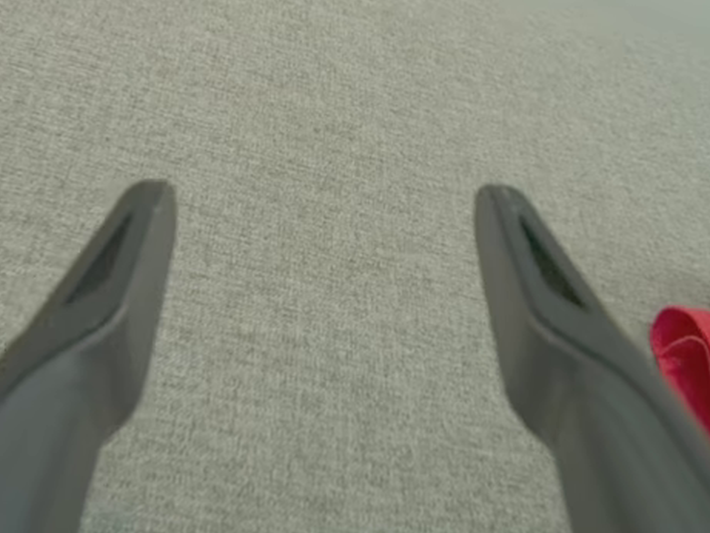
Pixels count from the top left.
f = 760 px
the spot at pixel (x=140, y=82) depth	23.3 cm
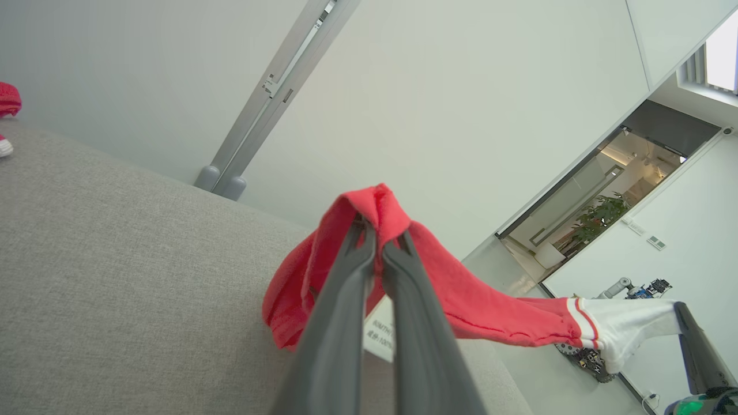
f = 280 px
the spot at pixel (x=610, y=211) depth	362.1 cm
